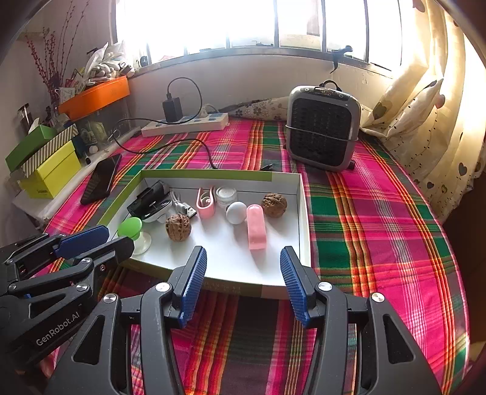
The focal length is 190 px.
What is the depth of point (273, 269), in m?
0.174
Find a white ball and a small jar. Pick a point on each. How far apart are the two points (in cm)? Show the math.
White ball: at (236, 213), depth ~ 20.7 cm
Small jar: at (226, 193), depth ~ 23.4 cm
Difference in the image plane ~ 2.7 cm
Depth difference = 23.4 - 20.7 = 2.7 cm
Straight-line distance = sqrt(difference in the image plane**2 + depth difference**2) = sqrt(2.7**2 + 2.7**2) = 3.8 cm
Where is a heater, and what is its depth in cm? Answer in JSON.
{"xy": [322, 128], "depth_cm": 24.8}
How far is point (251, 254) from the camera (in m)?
0.188
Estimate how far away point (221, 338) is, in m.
0.128
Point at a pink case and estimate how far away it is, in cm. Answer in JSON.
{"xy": [256, 226], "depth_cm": 18.6}
